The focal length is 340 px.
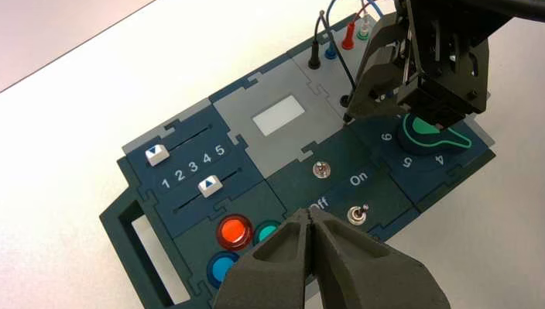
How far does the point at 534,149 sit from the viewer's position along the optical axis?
38.4 cm

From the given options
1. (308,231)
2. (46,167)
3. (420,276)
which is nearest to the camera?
(420,276)

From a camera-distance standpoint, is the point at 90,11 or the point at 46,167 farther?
the point at 90,11

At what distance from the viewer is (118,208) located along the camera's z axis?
1.034 ft

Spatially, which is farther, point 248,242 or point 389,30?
point 248,242

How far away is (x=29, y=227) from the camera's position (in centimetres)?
38.0

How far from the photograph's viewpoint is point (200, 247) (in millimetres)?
298

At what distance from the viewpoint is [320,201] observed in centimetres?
30.9

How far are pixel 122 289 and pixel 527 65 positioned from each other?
55.9cm

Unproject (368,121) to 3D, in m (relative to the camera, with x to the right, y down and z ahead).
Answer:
(0.097, -0.034, 0.337)

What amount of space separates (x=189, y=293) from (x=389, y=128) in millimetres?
242

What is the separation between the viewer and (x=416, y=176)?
31.2 cm

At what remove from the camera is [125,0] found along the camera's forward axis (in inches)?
18.62

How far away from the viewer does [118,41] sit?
465 millimetres

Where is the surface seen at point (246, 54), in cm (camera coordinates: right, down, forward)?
(-3.3, -13.1, 44.6)

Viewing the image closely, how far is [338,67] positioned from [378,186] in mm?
136

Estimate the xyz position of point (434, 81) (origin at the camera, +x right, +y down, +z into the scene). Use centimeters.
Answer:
(8.4, -3.8, 17.0)

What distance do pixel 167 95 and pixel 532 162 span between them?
0.45 metres

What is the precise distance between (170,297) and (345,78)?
27.5 centimetres

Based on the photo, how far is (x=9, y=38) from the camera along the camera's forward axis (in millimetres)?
446

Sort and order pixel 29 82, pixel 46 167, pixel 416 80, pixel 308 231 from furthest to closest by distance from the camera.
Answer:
pixel 29 82, pixel 46 167, pixel 416 80, pixel 308 231

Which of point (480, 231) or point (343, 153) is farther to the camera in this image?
point (480, 231)

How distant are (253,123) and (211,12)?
222 mm
